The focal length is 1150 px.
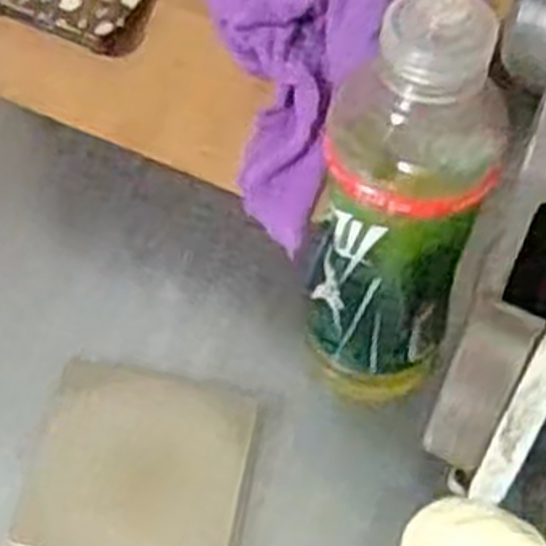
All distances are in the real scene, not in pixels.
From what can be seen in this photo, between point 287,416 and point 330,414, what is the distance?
0.022 meters

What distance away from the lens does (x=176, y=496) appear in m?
0.525

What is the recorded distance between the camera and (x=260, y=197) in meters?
0.566

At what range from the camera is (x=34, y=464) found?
0.532 metres

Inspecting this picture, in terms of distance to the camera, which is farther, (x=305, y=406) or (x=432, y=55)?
(x=305, y=406)

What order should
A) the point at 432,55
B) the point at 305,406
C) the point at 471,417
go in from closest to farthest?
the point at 432,55 < the point at 471,417 < the point at 305,406

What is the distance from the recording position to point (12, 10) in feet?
1.941

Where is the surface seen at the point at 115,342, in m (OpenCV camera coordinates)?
(-0.083, 0.036, 0.600)

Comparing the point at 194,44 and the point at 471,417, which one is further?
the point at 194,44

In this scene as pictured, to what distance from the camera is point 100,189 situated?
632mm

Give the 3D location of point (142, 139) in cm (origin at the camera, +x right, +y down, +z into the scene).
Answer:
(-6.7, -6.8, 59.0)

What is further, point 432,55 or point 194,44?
point 194,44

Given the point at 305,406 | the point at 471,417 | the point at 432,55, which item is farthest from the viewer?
the point at 305,406

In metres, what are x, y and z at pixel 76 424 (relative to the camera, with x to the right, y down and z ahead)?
(-0.094, 0.073, 0.541)

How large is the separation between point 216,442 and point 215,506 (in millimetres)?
32

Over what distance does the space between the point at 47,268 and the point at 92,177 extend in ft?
0.192

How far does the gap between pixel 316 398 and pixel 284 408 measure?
0.017m

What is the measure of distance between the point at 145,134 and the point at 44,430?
161 mm

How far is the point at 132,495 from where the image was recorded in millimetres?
525

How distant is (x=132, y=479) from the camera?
52.9 centimetres

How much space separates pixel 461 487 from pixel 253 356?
12.8 cm

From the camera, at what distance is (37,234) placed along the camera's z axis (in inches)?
24.46

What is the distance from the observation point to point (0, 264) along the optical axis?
0.612 m
